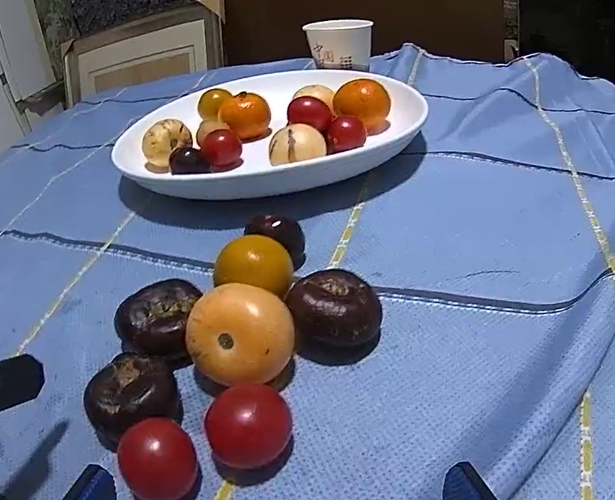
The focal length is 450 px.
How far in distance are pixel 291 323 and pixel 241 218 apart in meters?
0.129

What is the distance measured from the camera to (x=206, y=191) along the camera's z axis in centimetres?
27.2

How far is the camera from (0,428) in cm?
17.1

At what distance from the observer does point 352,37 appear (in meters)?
0.427

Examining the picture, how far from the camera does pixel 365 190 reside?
301mm

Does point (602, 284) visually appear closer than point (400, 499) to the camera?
No

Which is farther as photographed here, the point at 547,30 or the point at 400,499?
the point at 547,30

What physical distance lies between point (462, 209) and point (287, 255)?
129 mm

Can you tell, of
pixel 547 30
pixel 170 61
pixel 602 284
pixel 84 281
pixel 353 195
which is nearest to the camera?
pixel 602 284

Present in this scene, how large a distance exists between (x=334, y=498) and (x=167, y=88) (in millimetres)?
645

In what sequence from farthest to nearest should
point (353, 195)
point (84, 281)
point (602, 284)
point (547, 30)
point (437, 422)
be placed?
point (547, 30), point (353, 195), point (84, 281), point (602, 284), point (437, 422)

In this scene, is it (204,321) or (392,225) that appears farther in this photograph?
(392,225)

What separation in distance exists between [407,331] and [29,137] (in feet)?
2.061

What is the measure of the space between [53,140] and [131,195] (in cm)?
29.7

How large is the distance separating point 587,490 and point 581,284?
4.46 inches

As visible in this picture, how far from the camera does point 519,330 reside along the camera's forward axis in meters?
0.190

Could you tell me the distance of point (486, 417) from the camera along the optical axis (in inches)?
6.06

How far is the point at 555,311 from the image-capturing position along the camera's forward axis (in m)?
0.195

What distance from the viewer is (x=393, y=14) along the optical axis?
1.161 m

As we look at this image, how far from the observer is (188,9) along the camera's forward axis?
125.2 cm

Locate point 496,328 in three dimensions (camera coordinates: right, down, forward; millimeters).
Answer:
(89, 33, 192)

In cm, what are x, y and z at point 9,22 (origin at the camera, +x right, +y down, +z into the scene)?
(-101.4, -88.9, 118.1)

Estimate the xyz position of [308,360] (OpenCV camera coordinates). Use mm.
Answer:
(1, 48, 189)
